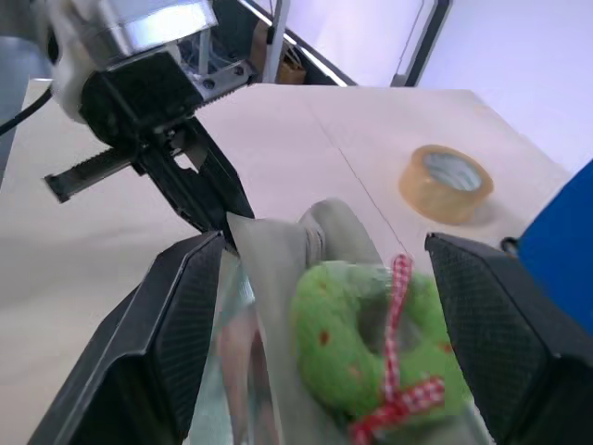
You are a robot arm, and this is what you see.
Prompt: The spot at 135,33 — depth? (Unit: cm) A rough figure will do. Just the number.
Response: 14

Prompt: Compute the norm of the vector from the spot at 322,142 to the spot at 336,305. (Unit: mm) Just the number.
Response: 416

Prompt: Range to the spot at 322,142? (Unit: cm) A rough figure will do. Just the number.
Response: 52

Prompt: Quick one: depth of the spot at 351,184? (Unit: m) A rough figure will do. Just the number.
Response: 0.46

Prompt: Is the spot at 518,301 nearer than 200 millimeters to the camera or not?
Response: yes

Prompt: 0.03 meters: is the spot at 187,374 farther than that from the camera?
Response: yes

